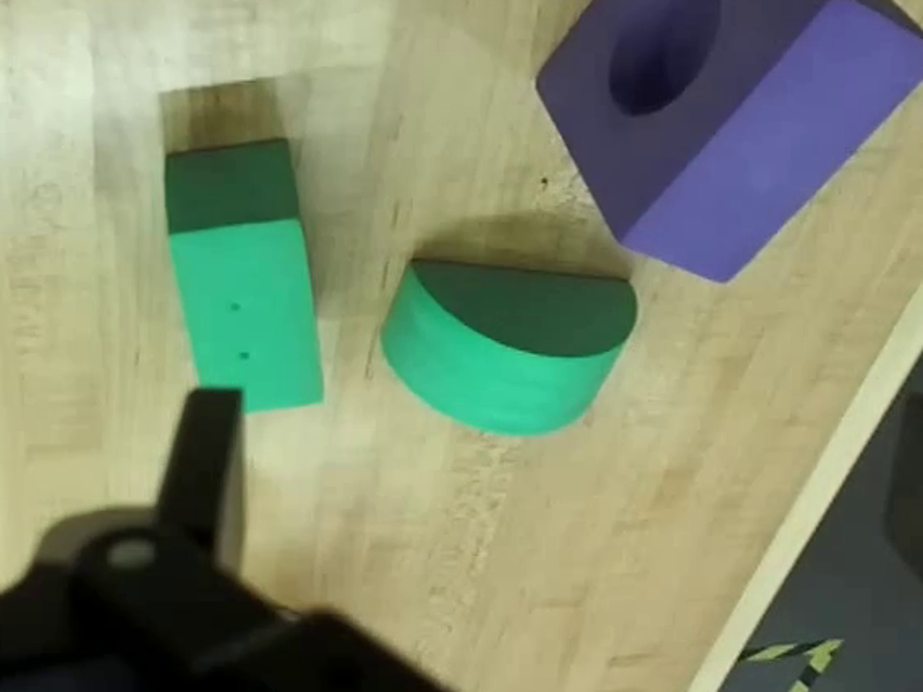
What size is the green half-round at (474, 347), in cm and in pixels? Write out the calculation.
Physical size: about 7.5 cm
Opposite edges: (381, 338), (613, 362)
Size in pixels = sqrt((613 - 381)^2 + (362 - 338)^2) = 233 px
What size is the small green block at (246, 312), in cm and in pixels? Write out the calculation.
Physical size: about 8.1 cm
Opposite edges: (224, 149), (260, 410)
Size in pixels = sqrt((260 - 224)^2 + (410 - 149)^2) = 263 px
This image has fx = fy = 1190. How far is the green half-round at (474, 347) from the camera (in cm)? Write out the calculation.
Distance = focal length * physical size / size in pixels = 1190 * 7.5 / 233 = 38.3 cm
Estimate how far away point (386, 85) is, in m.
0.34
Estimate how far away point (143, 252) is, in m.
0.36
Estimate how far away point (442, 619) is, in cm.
52.8
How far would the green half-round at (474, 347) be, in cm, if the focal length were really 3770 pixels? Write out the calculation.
Distance = focal length * physical size / size in pixels = 3770 * 7.5 / 233 = 121.4 cm
